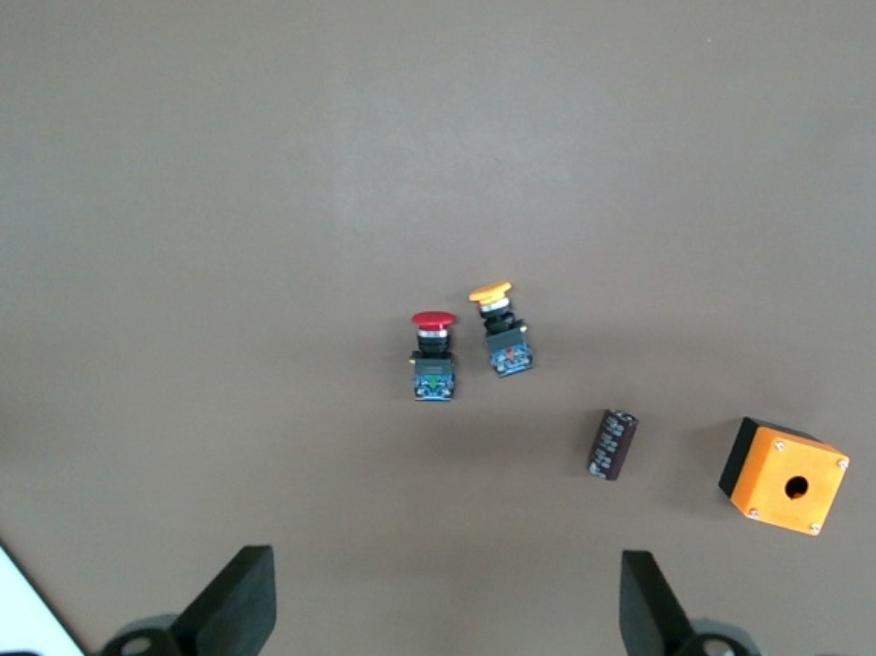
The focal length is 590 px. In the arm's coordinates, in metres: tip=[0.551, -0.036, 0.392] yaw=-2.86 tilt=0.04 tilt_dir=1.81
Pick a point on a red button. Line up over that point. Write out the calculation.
Red button: at (429, 321)
Spot straight below the gripper: (477, 348)
Offset right in the image: about -0.041 m
Offset up in the image: about 0.028 m
Image right, in the arm's axes = (cos(yaw), sin(yaw)) = (cos(-2.86), sin(-2.86)) = (-0.961, -0.278)
Image up, in the arm's axes = (-sin(yaw), cos(yaw)) = (0.278, -0.961)
Move = offset right * image right + offset up * image up = -0.041 * (-0.961, -0.278) + 0.028 * (0.278, -0.961) = (0.047, -0.016) m
Target = tip + move = (0.551, -0.036) + (0.047, -0.016) = (0.598, -0.052) m
Distance to move = sqrt(0.047^2 + (-0.016)^2) = 0.050 m
Lined up already (within 0.02 m)? 0.050 >= 0.02, so no
